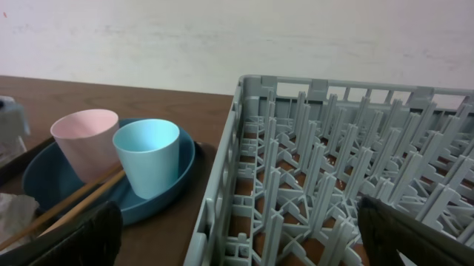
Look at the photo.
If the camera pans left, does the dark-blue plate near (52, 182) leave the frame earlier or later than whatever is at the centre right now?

Later

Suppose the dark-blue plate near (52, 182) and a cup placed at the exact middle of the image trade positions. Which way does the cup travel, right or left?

Left

